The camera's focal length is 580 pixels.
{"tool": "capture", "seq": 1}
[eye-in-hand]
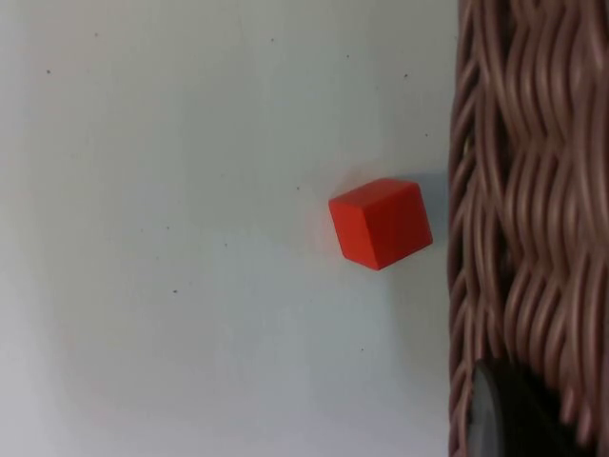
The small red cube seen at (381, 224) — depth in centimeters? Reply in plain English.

Approximately 23.7 cm.

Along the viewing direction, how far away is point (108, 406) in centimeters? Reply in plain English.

I'd say 22.8 cm.

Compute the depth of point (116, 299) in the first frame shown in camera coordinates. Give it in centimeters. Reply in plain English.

Looks like 22.3 cm.

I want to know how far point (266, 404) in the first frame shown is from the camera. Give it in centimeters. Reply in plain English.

The camera is 25.8 cm from point (266, 404) in the first frame shown.

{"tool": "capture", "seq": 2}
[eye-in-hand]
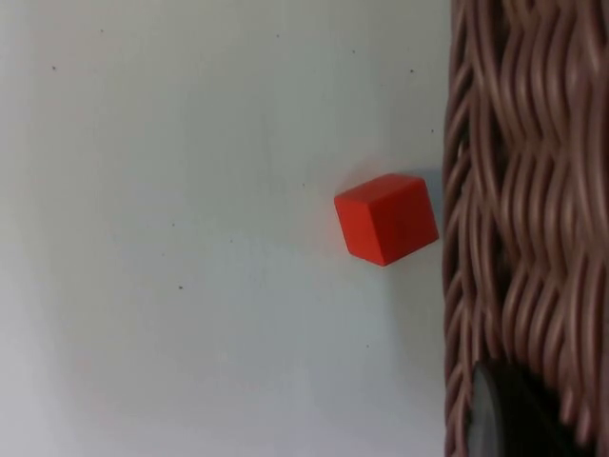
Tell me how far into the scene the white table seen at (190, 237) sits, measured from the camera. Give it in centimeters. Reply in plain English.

23.2 cm.

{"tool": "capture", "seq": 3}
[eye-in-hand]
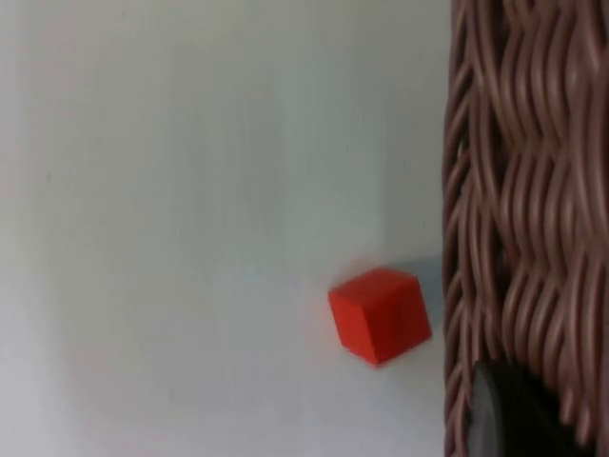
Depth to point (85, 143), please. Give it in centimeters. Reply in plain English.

Around 20.6 cm.

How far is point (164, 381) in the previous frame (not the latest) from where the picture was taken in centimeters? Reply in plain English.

Roughly 23.6 cm from the viewpoint.

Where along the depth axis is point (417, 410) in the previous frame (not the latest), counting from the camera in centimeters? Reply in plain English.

29.3 cm or so.

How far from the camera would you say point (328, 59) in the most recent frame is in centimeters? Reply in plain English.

Close to 24.3 cm.

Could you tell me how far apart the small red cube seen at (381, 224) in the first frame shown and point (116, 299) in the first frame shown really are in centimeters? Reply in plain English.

Around 10.7 cm, point to point.

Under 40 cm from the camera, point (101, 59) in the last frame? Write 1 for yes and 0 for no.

1

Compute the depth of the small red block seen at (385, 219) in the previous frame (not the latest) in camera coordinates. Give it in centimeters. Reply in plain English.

It's roughly 23.5 cm from the lens.

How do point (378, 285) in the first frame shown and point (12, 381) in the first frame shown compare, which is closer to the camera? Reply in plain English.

Should be point (12, 381) in the first frame shown.

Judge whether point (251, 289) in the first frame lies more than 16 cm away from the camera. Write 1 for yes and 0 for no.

1

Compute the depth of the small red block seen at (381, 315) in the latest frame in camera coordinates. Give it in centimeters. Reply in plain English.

23.5 cm, roughly.

